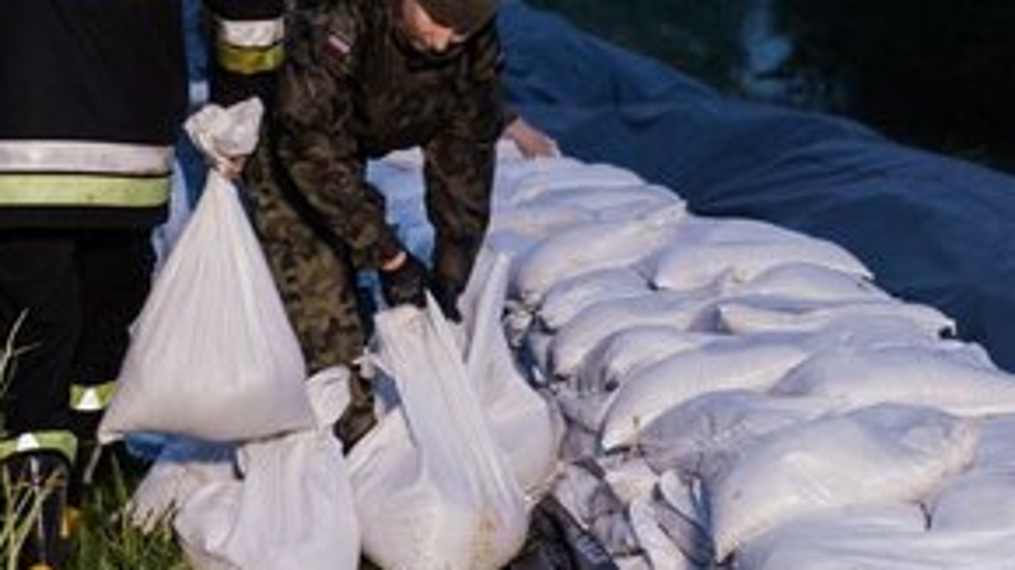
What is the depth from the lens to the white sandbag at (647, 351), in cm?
414.5
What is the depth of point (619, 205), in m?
5.230
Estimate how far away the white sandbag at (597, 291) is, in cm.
466.8
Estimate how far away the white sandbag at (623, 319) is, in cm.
441.0
